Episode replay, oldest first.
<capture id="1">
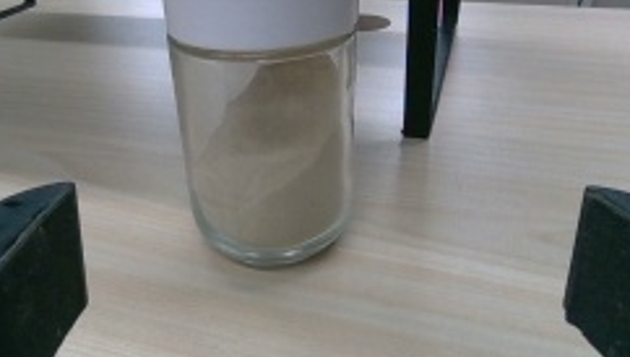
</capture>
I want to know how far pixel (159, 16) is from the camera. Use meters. 0.60 metres.
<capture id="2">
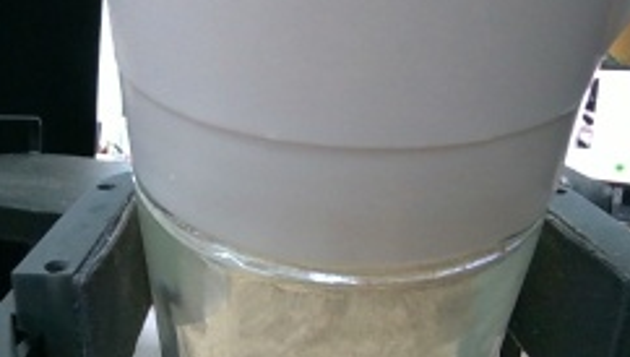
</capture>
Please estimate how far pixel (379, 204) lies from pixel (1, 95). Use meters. 1.61 metres.
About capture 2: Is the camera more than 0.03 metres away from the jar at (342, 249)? Yes.
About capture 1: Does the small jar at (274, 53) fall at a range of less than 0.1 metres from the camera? No.
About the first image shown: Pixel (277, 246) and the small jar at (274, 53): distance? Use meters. 0.08 metres.
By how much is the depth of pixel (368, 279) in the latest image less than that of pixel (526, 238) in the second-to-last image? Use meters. 0.19 metres.
